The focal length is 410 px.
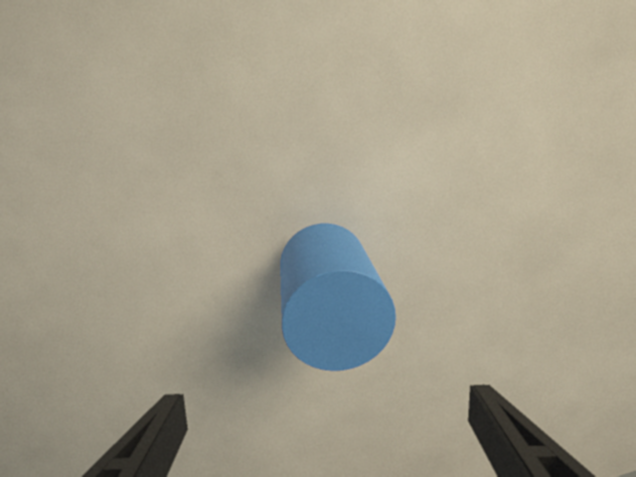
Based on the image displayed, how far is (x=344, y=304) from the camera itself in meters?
0.187

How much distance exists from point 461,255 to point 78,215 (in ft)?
0.753

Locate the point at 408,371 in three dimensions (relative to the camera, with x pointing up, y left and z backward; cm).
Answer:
(-9.3, -6.4, -28.9)

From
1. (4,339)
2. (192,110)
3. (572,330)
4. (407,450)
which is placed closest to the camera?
(192,110)

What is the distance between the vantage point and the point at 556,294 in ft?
0.919

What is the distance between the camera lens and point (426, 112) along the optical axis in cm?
23.1

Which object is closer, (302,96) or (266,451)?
(302,96)

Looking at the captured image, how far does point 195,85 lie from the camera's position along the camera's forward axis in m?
0.215

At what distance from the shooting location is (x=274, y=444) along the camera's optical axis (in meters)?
0.300

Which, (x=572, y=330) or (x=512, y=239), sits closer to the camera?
(x=512, y=239)

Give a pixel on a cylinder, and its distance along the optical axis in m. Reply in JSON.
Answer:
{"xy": [333, 300], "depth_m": 0.186}

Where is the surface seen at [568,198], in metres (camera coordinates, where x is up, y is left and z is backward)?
(0.025, -0.156, -0.257)

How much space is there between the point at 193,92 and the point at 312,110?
63 mm

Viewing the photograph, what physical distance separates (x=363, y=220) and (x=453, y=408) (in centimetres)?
16.5

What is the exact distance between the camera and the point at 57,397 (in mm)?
269

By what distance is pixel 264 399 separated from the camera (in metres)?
0.286

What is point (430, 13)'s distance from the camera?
21.4cm

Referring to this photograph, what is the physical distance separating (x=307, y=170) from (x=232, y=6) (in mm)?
90
